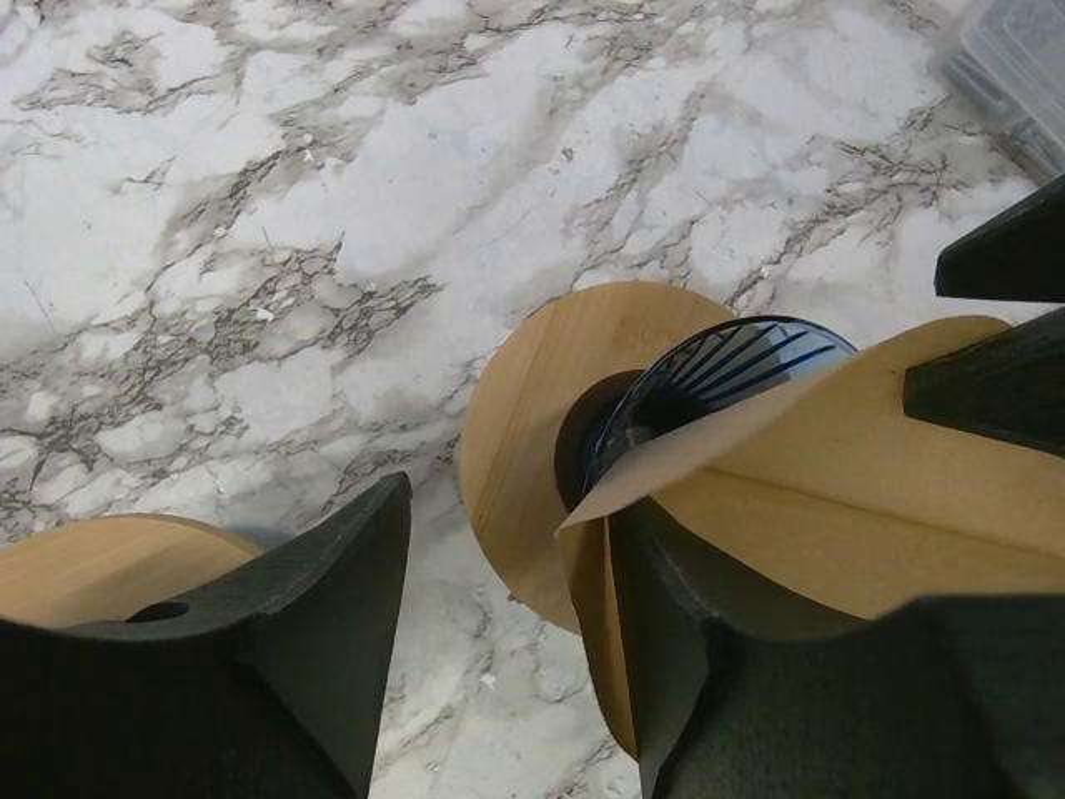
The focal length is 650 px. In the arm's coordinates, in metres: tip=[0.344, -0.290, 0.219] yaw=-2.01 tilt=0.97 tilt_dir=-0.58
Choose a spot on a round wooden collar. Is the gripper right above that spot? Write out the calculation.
Round wooden collar: at (568, 365)
Going straight down, the gripper lands at: (481, 482)
Gap right in the picture: about 0.028 m
Gap up in the picture: about 0.037 m
Picture right, in the arm's axes = (cos(yaw), sin(yaw)) = (cos(-2.01), sin(-2.01)) = (-0.425, -0.905)
Picture up, in the arm's axes = (-sin(yaw), cos(yaw)) = (0.905, -0.425)
Move = gap right * picture right + gap up * picture up = 0.028 * (-0.425, -0.905) + 0.037 * (0.905, -0.425) = (0.022, -0.041) m
Goal = tip + move = (0.344, -0.290) + (0.022, -0.041) = (0.366, -0.331) m
Length of the move = sqrt(0.022^2 + (-0.041)^2) = 0.047 m
Lined up (within 0.02 m)? 0.047 >= 0.02, so no
